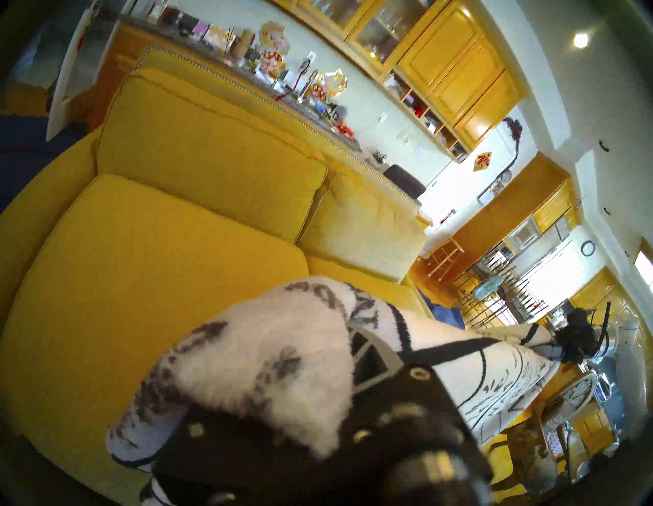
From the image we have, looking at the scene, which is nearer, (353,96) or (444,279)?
(353,96)

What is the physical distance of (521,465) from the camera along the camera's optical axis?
1.098m

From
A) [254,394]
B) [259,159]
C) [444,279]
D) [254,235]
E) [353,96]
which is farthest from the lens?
[444,279]

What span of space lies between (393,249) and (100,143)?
41.85 inches

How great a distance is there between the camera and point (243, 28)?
5.144 feet

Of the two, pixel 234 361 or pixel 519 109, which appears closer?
pixel 234 361

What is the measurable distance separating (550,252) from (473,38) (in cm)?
400.1

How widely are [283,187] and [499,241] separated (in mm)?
3635

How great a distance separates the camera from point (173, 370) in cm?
7.4

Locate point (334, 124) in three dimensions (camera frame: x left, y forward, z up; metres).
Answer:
(-0.067, 1.908, 1.028)

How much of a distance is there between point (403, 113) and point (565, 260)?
13.258 ft

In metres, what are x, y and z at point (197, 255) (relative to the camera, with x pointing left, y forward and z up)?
(0.252, 0.467, -0.004)

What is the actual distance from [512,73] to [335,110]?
1784mm

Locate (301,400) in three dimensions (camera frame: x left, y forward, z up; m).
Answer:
(0.007, 0.064, -0.040)

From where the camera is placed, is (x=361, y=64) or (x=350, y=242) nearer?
(x=350, y=242)

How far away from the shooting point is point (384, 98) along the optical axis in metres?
2.228

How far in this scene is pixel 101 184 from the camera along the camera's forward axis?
43.5cm

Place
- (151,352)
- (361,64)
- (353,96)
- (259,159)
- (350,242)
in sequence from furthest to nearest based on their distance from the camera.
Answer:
(353,96) → (361,64) → (350,242) → (259,159) → (151,352)

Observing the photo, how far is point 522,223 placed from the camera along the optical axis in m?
3.153

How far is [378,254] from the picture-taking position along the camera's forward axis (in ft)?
3.410

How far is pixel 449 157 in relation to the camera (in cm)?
278.8

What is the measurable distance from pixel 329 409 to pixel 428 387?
0.032m

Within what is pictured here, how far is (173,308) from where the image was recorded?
0.371 meters
